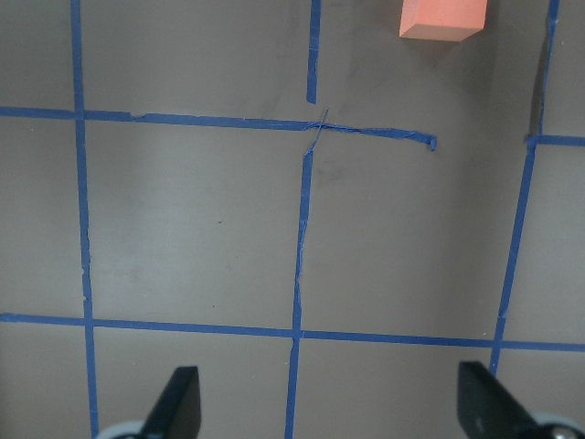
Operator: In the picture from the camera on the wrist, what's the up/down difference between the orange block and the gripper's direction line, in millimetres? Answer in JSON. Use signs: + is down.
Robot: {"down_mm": -211}
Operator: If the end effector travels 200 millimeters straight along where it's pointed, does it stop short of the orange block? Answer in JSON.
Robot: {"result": true}
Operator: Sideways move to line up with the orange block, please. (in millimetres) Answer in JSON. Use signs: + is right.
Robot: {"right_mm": 121}
